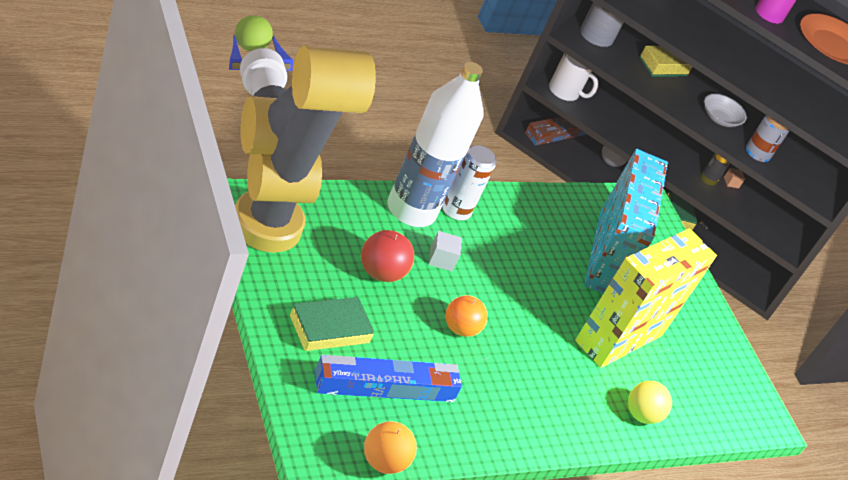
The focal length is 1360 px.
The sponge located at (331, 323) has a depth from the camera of 6.7 ft.
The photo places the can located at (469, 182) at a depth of 7.4 ft.
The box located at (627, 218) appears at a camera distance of 7.3 ft.
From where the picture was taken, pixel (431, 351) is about 6.9 ft away.
